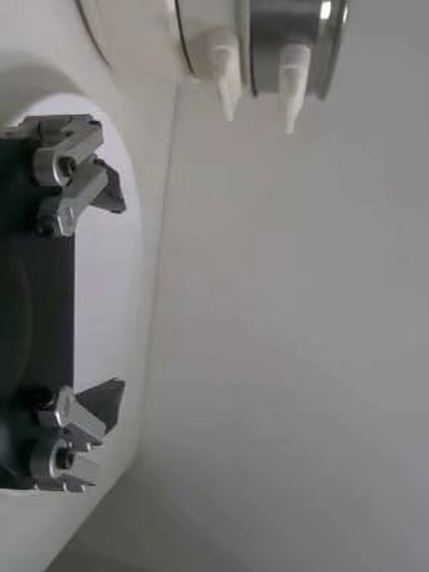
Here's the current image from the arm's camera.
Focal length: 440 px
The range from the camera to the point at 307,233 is 685 mm.
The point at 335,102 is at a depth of 677 mm.
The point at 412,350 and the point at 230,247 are 318 mm apart.
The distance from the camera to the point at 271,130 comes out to 692 mm.
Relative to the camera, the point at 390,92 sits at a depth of 665 mm.
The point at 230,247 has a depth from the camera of 703 mm.
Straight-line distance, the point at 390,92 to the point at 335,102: 84 mm.
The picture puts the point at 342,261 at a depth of 677 mm.
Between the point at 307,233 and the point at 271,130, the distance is 175 mm.
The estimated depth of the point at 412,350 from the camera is 662 mm.
